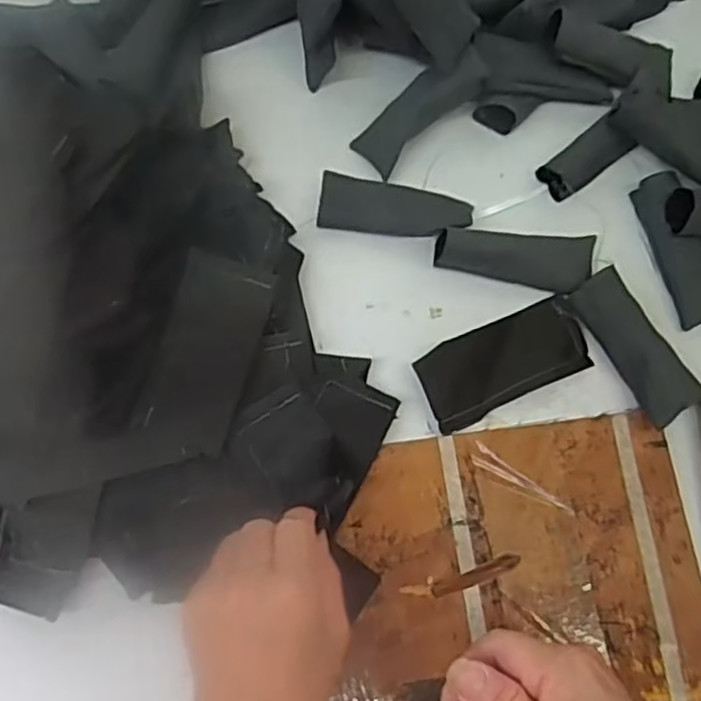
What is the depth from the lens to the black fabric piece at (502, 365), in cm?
44.8
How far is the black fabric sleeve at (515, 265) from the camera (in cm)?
45.7
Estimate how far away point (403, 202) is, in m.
0.47
